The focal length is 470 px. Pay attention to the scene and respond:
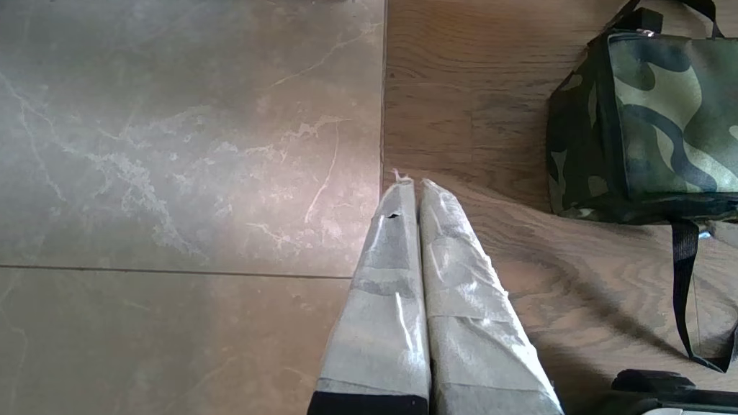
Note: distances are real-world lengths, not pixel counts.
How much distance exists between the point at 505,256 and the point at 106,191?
23.11 inches

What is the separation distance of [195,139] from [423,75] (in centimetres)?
35.8

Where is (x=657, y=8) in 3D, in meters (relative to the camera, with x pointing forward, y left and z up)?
(0.736, -0.458, 0.315)

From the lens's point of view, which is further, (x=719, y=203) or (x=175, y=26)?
(x=175, y=26)

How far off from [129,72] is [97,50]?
0.215ft

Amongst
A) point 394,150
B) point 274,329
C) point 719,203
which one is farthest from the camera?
point 394,150

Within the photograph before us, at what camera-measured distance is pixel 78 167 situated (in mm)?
688

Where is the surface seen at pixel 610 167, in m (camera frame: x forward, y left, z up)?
(0.506, -0.265, 0.043)

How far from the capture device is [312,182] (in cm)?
68.2

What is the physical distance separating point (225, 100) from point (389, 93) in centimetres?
25.0

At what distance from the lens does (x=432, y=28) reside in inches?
29.07

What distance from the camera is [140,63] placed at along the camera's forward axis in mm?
724

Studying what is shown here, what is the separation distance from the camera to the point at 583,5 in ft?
2.436

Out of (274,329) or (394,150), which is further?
(394,150)

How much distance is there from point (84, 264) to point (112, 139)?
0.189 meters

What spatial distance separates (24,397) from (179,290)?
255 mm

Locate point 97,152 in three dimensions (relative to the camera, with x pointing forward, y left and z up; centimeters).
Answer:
(69.2, 40.4, 8.2)

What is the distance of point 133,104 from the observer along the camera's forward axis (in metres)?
0.709

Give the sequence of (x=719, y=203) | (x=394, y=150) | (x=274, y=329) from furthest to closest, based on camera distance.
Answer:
(x=394, y=150) → (x=274, y=329) → (x=719, y=203)

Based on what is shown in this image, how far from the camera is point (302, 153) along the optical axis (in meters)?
0.692

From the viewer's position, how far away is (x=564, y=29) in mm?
735

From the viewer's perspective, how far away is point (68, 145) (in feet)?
2.283
